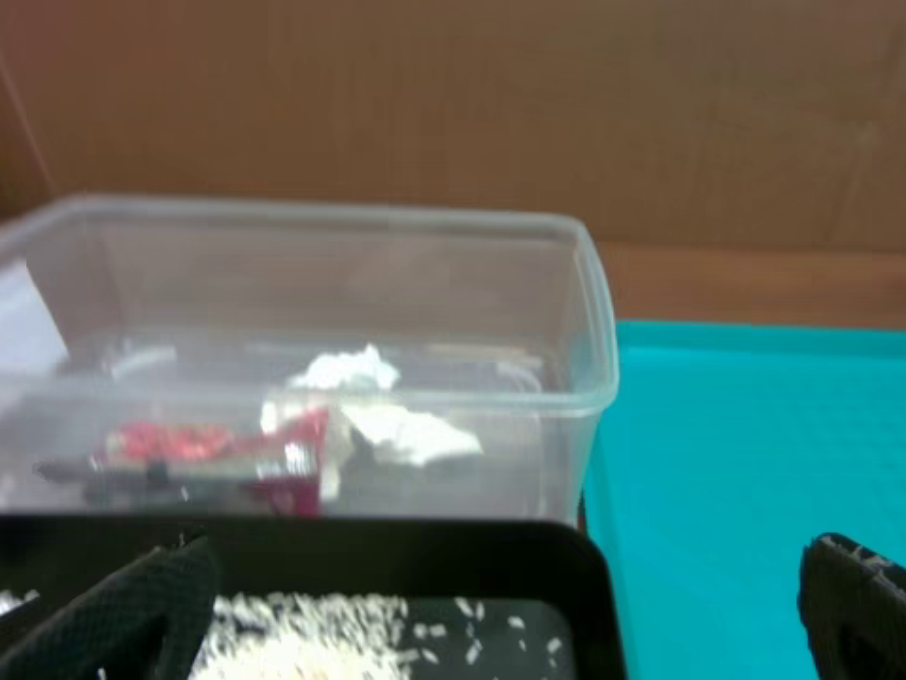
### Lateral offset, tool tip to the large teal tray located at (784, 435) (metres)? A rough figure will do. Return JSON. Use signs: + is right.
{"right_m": 0.16}

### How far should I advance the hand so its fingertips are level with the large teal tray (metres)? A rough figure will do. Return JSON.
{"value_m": 0.23}

